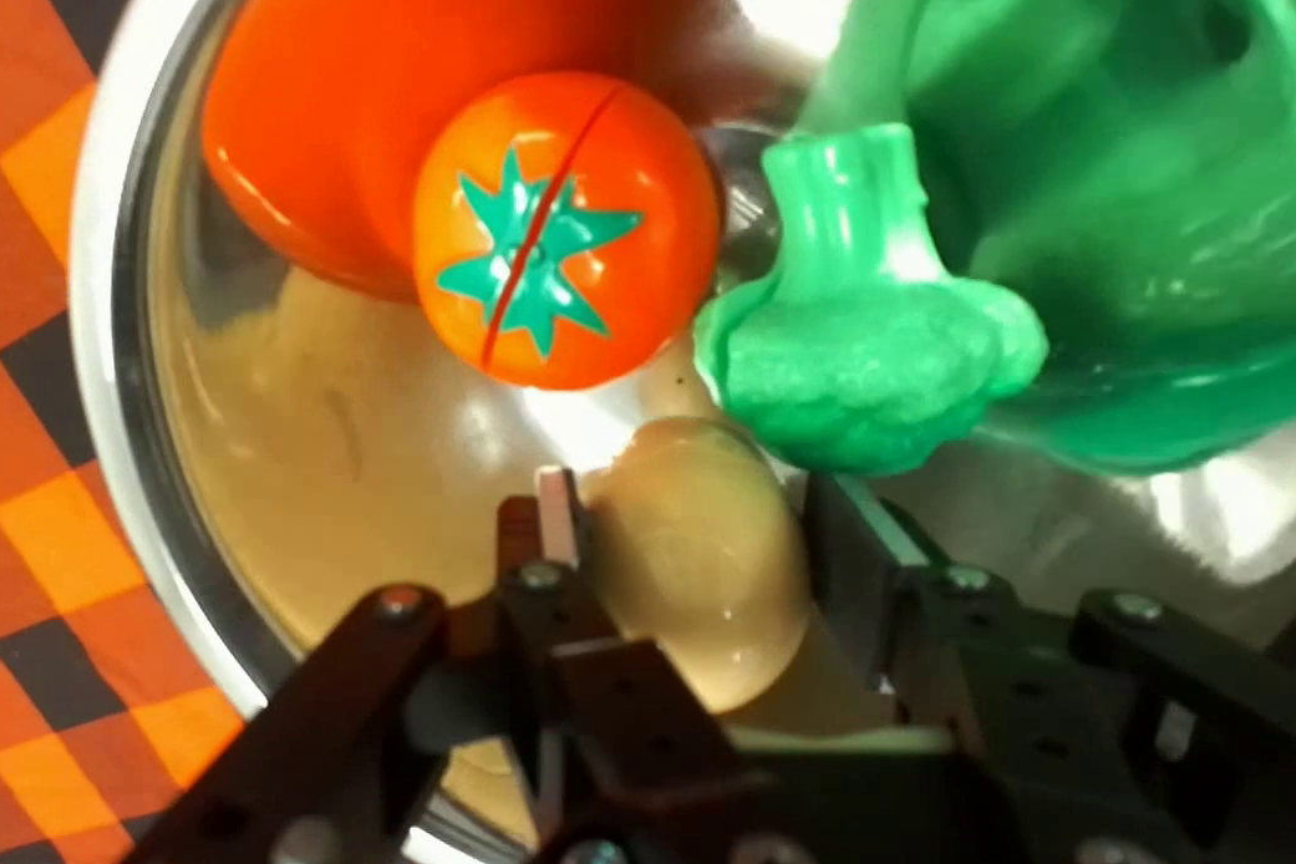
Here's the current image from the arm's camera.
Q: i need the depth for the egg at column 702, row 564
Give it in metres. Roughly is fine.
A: 0.14
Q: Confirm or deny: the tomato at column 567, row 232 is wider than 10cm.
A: no
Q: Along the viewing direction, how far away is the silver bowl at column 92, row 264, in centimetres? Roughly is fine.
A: 15
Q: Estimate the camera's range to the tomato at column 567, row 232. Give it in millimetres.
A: 155
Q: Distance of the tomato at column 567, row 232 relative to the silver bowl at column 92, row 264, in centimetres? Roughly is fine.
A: 8
